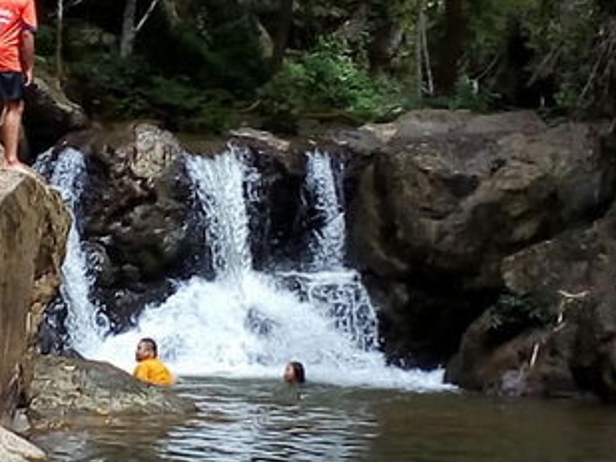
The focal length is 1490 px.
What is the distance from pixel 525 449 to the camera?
12.2 m

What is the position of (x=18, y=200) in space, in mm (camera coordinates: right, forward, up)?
(-2209, 11327, 238)

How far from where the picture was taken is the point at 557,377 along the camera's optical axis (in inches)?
733

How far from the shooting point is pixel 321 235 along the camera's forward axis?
22.3 meters

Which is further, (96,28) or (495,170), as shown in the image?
(96,28)

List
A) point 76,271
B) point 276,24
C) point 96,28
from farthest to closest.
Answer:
point 276,24 → point 96,28 → point 76,271

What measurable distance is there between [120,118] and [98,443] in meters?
12.4

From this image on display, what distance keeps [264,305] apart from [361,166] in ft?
9.03

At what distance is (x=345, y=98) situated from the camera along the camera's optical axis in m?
29.4

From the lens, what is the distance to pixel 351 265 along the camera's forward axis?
72.4 ft

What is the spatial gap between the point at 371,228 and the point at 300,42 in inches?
517

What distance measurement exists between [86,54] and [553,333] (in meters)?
10.1

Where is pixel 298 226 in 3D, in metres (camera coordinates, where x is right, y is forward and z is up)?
(-0.15, 22.27, 0.07)

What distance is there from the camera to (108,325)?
20.3 m

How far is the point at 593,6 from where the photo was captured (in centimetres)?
2179

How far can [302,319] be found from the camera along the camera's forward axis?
834 inches

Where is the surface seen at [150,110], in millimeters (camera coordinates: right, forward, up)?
(-2438, 23091, 1868)

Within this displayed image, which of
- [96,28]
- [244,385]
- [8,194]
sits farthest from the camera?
[96,28]

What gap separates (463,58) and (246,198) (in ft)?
33.7

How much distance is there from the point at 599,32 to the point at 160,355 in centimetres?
769

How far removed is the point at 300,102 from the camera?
85.6 ft

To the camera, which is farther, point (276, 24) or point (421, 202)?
point (276, 24)
